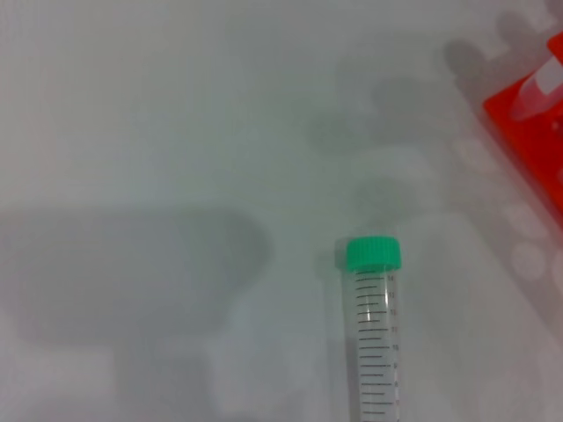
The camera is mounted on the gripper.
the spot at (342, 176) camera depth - 24.0 centimetres
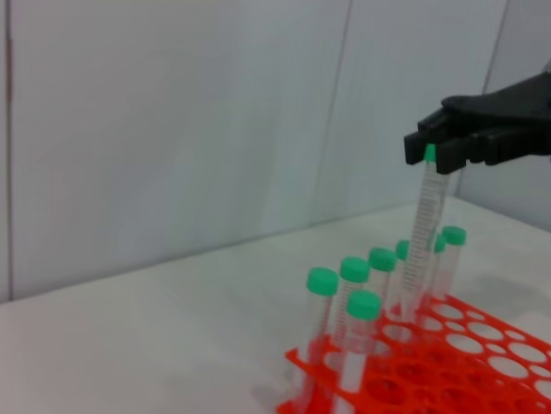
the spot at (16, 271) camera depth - 54.2 centimetres
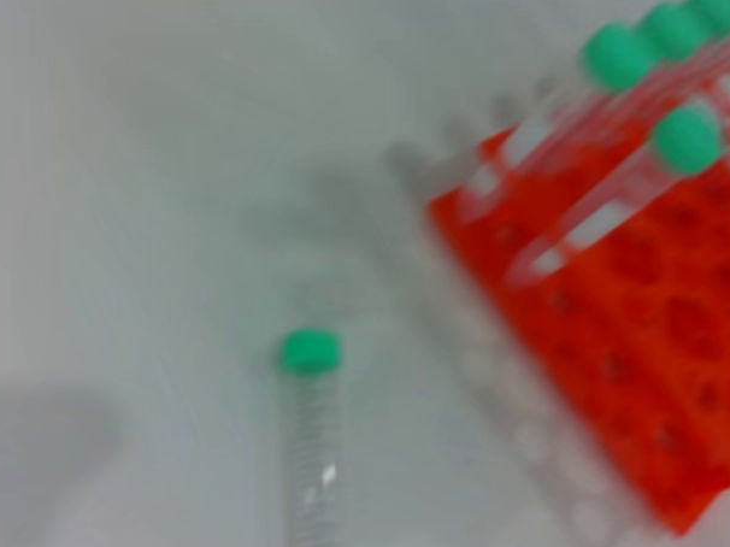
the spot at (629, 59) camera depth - 23.5 centimetres
